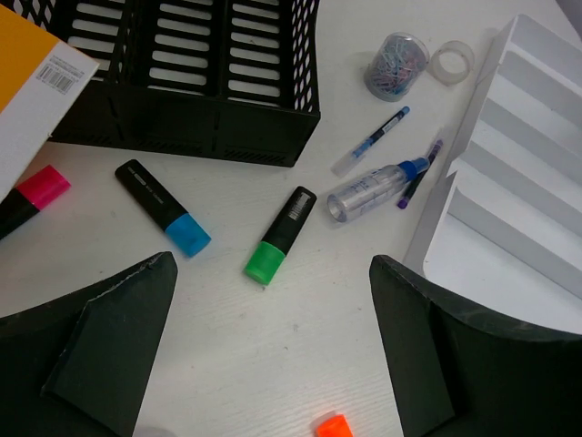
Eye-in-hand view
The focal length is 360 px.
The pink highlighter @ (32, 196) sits 11.4 inches from the camera.
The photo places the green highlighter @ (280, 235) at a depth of 13.0 inches.
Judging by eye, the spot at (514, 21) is 19.6 inches from the camera.
